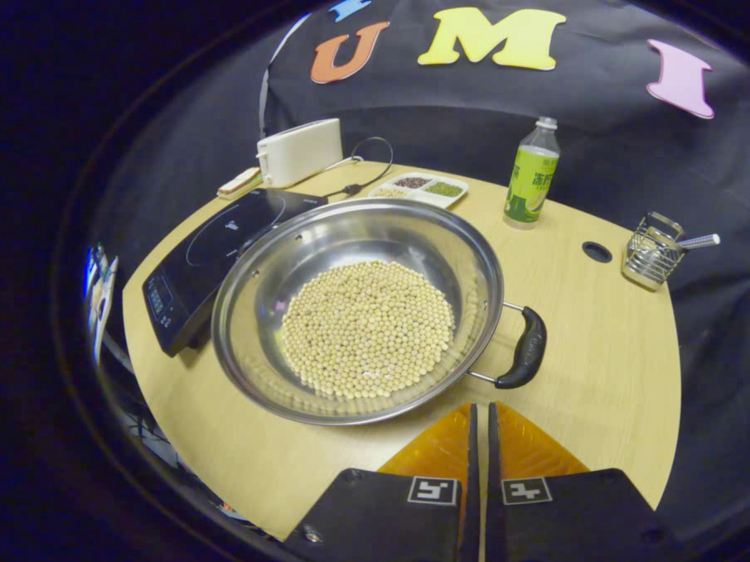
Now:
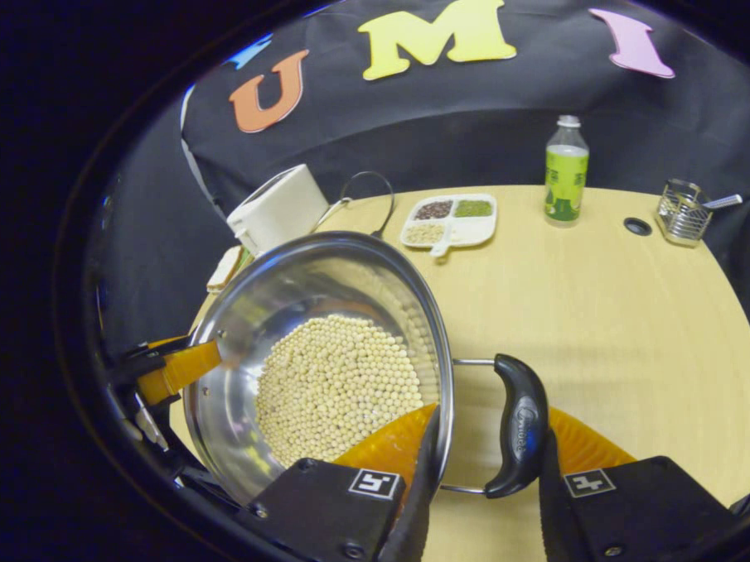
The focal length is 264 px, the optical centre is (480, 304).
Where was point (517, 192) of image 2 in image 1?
[493, 189]
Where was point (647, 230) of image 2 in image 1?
[606, 258]
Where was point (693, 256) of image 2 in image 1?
[648, 299]
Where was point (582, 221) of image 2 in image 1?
[539, 229]
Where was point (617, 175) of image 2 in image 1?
[608, 207]
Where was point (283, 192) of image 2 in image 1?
[307, 134]
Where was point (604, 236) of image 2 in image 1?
[555, 249]
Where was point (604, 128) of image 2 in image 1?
[613, 157]
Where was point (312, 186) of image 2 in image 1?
[336, 138]
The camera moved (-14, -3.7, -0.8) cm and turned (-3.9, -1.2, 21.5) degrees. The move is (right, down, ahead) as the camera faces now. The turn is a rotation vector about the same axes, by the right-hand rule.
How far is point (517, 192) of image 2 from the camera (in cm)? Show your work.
In image 1: (493, 189)
Lens distortion: too large to triangulate
Estimated depth: about 50.6 cm
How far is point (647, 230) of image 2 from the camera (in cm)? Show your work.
In image 1: (606, 258)
Lens distortion: too large to triangulate
Estimated depth: about 39.5 cm
